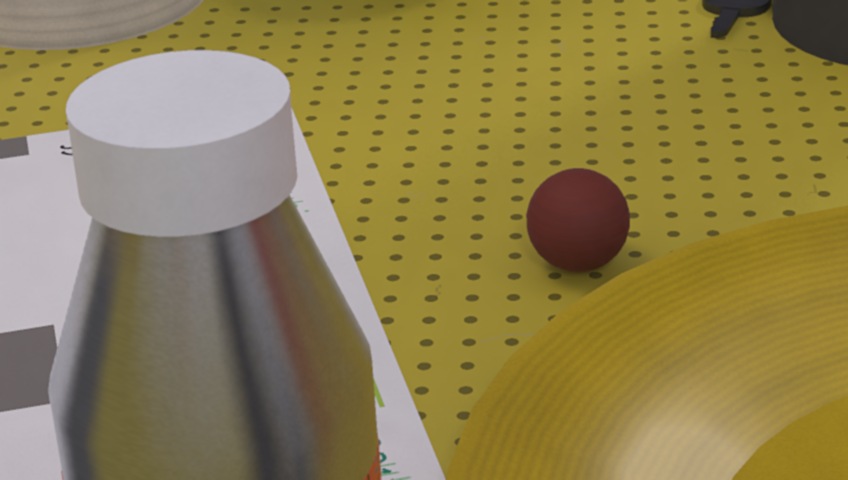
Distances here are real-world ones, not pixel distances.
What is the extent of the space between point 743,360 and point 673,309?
20 millimetres

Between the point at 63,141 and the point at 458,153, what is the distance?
0.375 feet

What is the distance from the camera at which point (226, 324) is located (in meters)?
0.273

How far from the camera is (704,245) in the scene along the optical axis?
18.77 inches

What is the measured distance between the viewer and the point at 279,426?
277 millimetres

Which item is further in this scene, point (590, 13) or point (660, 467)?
point (590, 13)

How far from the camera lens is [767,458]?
42.9 cm

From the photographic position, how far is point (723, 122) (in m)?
0.575

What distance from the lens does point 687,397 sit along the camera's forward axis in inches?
17.33

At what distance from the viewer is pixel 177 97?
27.4 centimetres

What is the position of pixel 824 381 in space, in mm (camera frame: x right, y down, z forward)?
(88, 31, 450)

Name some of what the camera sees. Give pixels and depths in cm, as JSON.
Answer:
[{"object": "bottle", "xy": [203, 289], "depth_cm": 27.1}]

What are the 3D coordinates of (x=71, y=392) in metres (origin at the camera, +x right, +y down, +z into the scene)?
(-0.049, 0.021, 0.283)

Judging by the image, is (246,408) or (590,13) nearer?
(246,408)

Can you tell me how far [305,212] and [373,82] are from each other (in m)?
0.081

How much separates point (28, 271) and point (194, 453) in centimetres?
25.6

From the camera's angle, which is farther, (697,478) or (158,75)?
(697,478)

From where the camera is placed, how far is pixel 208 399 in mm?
274
